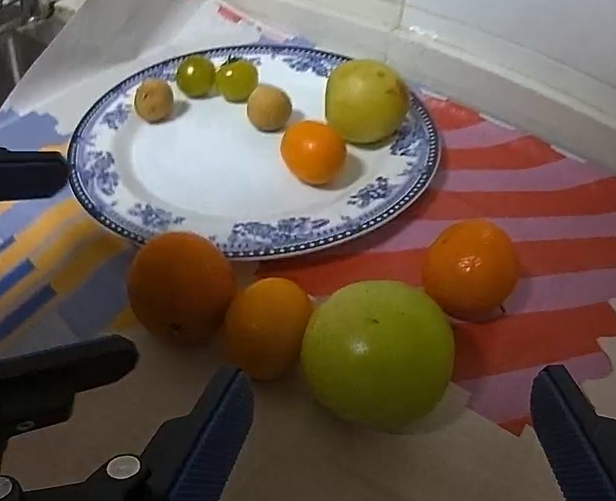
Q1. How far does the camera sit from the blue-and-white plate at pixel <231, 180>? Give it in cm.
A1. Depth: 24.8 cm.

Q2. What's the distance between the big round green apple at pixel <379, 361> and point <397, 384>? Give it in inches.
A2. The distance is about 0.3 in.

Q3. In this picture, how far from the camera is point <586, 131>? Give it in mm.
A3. Looks like 254 mm.

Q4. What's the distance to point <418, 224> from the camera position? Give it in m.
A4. Its depth is about 0.232 m.

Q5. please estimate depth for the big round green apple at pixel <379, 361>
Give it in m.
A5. Maybe 0.132 m.

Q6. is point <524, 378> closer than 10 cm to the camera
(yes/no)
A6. No.

